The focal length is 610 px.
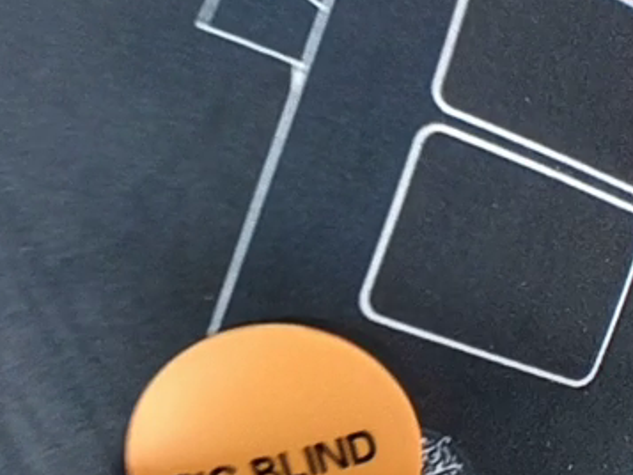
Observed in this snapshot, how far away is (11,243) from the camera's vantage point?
0.094m

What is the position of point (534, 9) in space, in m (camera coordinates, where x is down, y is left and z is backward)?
(-0.038, -0.038, -0.094)

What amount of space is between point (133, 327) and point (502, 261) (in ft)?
0.202

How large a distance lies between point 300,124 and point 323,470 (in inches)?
2.22

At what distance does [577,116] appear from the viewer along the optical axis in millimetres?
96

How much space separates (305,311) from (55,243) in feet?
0.140

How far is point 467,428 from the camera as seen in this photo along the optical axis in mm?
100

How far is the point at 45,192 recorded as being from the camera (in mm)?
93

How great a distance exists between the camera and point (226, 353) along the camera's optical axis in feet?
0.312

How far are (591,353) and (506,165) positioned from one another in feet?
0.122

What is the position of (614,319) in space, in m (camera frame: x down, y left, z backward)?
(0.015, -0.053, -0.099)

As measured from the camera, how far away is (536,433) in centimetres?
10.1

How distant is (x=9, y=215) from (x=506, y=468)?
9.8 centimetres

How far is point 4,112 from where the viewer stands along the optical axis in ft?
0.301

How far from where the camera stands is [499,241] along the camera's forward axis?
0.097m

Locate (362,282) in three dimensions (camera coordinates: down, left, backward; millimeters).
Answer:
(7, -7, -97)

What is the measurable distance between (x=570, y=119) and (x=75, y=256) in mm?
86

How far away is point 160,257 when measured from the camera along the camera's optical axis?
9.5cm
